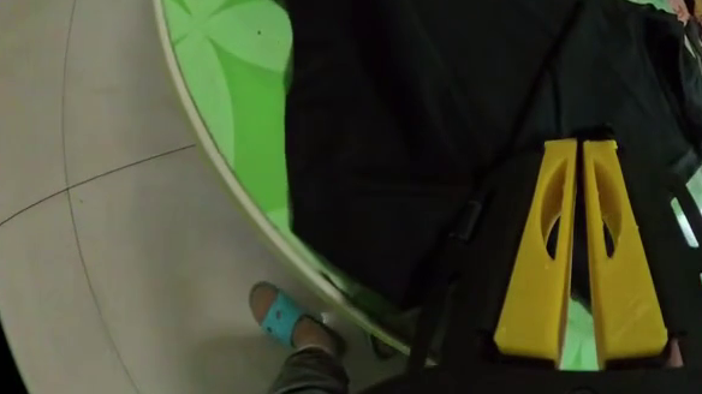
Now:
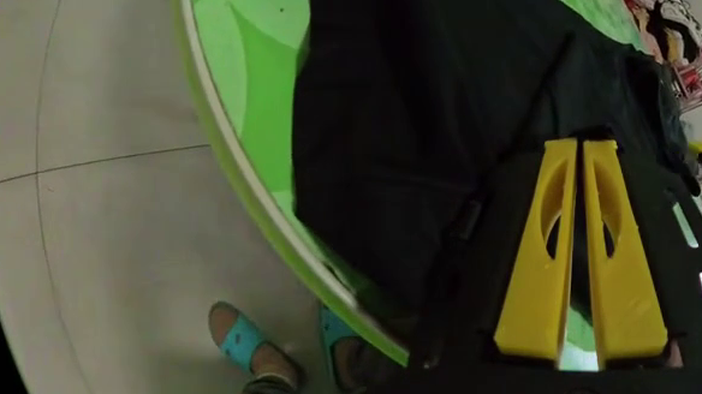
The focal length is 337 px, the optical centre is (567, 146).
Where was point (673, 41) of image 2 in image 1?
out of view
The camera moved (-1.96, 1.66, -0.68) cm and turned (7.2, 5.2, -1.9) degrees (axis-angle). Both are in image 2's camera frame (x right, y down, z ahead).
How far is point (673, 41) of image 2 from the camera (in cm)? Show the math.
Match in image 1: out of view, so can't triangulate
Estimated depth: about 221.3 cm
